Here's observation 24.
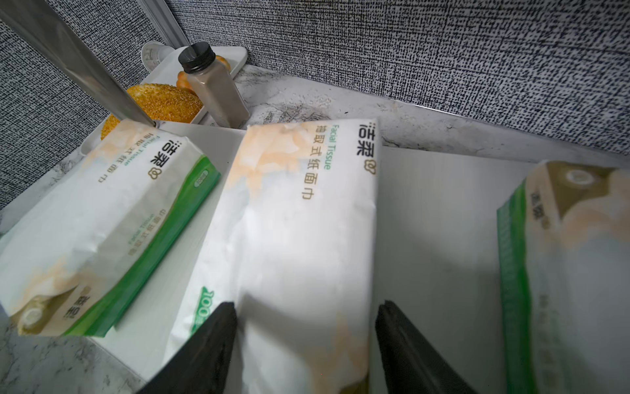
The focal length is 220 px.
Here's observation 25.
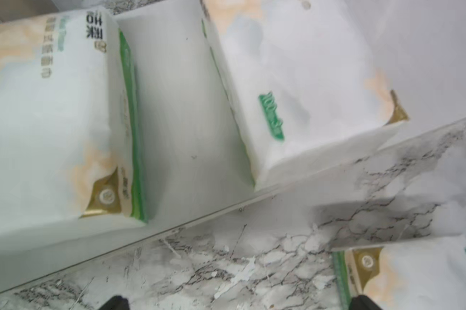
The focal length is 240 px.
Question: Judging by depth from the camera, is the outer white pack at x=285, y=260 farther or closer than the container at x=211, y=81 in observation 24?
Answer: Closer

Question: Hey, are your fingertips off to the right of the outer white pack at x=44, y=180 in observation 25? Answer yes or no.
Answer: Yes

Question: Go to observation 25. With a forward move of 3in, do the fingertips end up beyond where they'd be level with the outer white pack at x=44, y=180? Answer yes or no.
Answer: Yes

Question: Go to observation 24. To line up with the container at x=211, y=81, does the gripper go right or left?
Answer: Left

